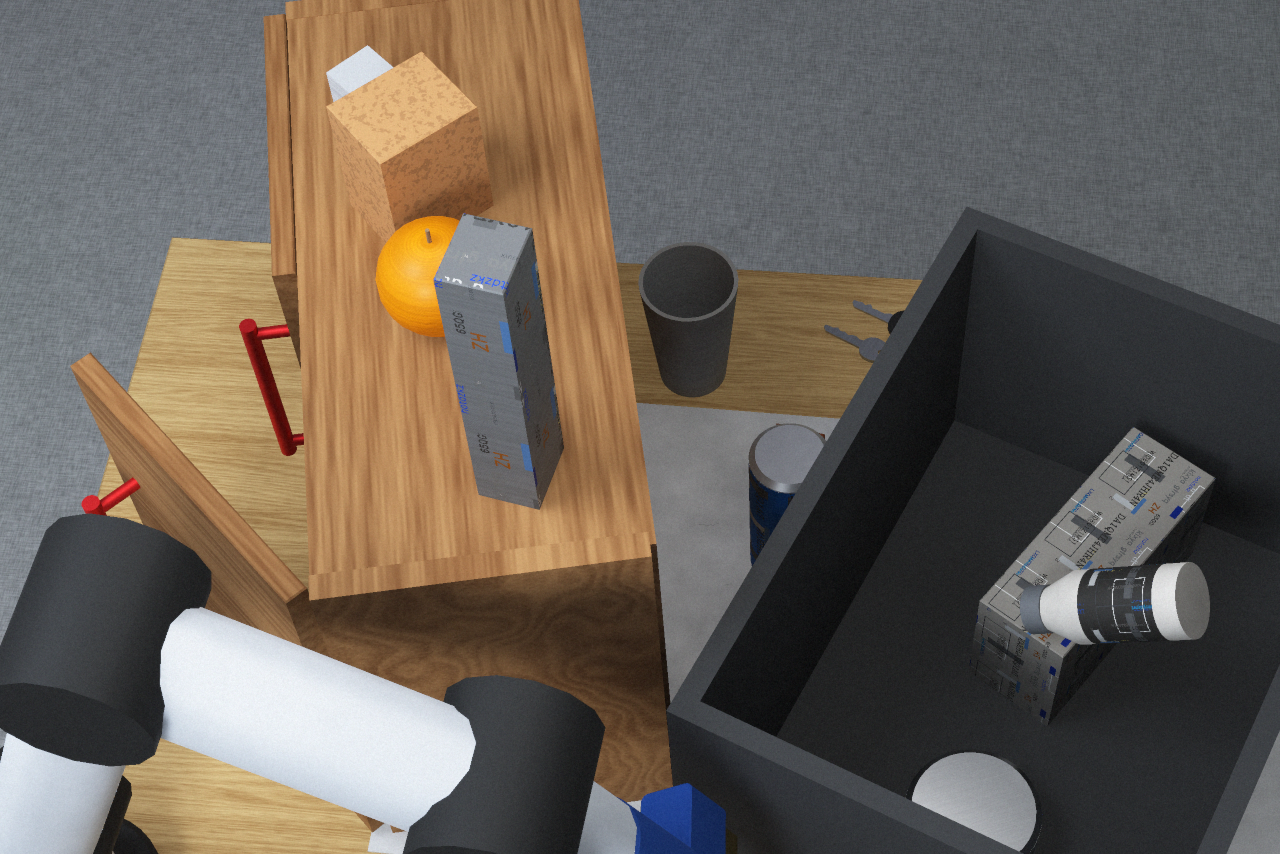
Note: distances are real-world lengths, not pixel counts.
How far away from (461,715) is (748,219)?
1.511 m

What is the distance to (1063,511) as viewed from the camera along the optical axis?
1.415 meters

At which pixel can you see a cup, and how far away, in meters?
[690, 294], 1.582 meters

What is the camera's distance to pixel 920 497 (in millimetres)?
1540

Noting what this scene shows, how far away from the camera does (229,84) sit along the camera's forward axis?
105.73 inches

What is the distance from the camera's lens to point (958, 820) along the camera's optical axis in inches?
53.85

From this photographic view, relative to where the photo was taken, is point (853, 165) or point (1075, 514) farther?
point (853, 165)

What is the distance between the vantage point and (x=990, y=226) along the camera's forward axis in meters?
1.394

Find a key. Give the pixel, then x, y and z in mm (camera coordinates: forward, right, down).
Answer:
(864, 346), at (1615, 164, -59)

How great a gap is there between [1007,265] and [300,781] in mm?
595

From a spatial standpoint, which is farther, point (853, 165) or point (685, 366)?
point (853, 165)

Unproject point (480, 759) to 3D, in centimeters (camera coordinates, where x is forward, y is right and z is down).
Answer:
(106.2, -7.7, 16.0)

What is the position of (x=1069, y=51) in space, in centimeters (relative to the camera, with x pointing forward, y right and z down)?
(264.6, 51.5, -45.0)

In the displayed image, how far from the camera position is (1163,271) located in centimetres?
245.7

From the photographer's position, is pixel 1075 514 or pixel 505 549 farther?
pixel 1075 514

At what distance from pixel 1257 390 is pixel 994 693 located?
0.261 m

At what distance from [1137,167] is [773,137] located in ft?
1.382

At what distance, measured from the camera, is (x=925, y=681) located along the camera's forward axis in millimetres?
1461

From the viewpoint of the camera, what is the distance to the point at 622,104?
263.5 cm
